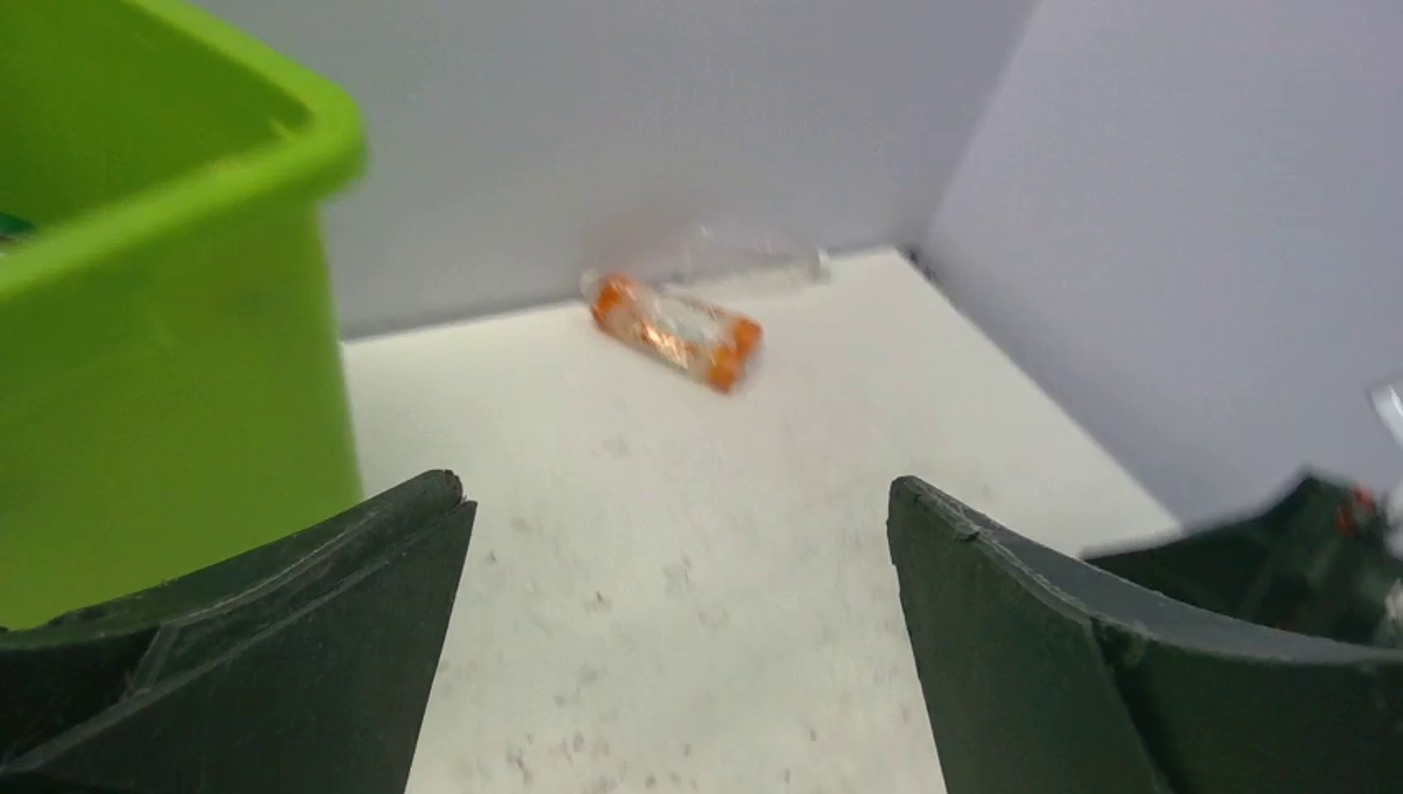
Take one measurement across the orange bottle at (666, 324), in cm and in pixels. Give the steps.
Physical size ~ 7.0 cm
Edge pixels: (652, 353), (681, 295)
Apparent size = sqrt((681 - 652)**2 + (353 - 295)**2) = 65 px
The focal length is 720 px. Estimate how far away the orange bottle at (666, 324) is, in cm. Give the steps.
Distance from the camera = focal length * physical size / apparent size = 720 * 7.0 / 65 = 77.5 cm
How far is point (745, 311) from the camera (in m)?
0.843
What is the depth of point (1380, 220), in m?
0.591
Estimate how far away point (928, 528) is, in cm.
11.9
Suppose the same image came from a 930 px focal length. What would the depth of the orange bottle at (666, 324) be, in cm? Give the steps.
Distance from the camera = focal length * physical size / apparent size = 930 * 7.0 / 65 = 100.2 cm
